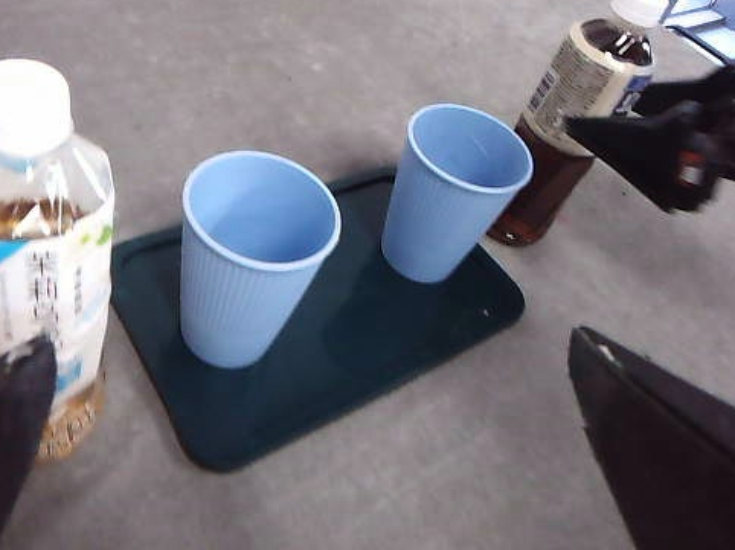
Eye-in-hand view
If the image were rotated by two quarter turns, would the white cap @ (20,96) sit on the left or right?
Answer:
Right
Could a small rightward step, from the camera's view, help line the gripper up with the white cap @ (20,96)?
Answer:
No
